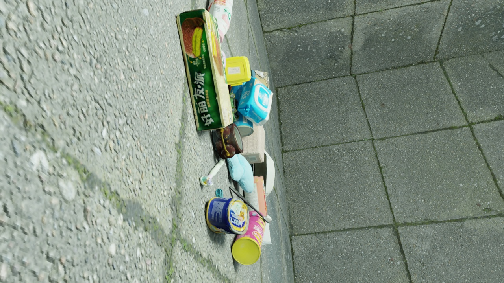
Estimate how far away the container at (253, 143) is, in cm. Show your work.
Opposite edges: (254, 124), (253, 163)
Real size across the line of sight ≈ 12.7 cm
Apparent size = √((254 − 253)² + (163 − 124)²) = 39 px
Focal length ≈ 360 px
Distance from the camera = focal length × real size ÷ apparent size = 360 × 12.7 ÷ 39 = 117.2 cm
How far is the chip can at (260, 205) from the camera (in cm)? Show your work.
Opposite edges: (253, 176), (263, 244)
Real size across the line of sight ≈ 21.7 cm
Apparent size = √((263 − 253)² + (244 − 176)²) = 69 px
Distance from the camera = focal length × real size ÷ apparent size = 360 × 21.7 ÷ 69 = 113.2 cm
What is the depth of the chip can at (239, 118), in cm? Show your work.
Opposite edges: (233, 86), (246, 136)
Real size across the line of sight ≈ 16.4 cm
Apparent size = √((246 − 233)² + (136 − 86)²) = 52 px
Distance from the camera = focal length × real size ÷ apparent size = 360 × 16.4 ÷ 52 = 113.5 cm
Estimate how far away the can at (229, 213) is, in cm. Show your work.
Opposite edges: (205, 216), (248, 216)
Real size across the line of sight ≈ 9.3 cm
Apparent size = 248 − 205 = 43 px
Distance from the camera = focal length × real size ÷ apparent size = 360 × 9.3 ÷ 43 = 77.9 cm
